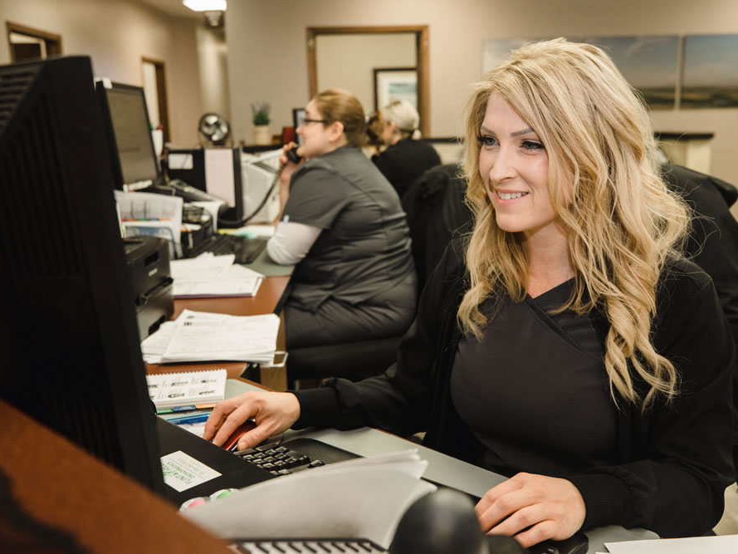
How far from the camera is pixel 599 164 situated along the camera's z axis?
1.10 metres

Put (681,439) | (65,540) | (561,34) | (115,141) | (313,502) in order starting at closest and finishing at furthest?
(65,540), (313,502), (681,439), (115,141), (561,34)

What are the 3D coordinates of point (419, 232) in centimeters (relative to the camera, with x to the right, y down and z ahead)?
(23, -20, 293)

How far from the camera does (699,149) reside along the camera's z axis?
5.70 meters

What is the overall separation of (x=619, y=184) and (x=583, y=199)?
0.22ft

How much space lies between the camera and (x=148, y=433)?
484 millimetres

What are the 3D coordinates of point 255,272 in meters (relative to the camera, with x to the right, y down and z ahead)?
(-0.43, -0.02, 2.48)

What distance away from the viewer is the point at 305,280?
2.75 meters

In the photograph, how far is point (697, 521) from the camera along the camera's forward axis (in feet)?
3.24

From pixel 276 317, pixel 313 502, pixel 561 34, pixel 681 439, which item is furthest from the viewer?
pixel 561 34

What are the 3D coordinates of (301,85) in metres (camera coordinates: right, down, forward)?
(-0.65, -1.86, 6.36)

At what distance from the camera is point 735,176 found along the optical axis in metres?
6.35

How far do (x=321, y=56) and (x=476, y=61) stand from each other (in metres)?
3.41

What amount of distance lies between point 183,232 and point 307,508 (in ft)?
7.99

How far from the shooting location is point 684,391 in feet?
3.43

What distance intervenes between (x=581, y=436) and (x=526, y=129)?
530 millimetres

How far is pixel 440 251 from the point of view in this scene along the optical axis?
2.50m

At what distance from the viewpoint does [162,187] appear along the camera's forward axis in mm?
3171

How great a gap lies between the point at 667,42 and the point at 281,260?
525 centimetres

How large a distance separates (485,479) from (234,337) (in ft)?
2.84

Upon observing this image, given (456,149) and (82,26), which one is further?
(82,26)

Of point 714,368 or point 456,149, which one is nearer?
point 714,368
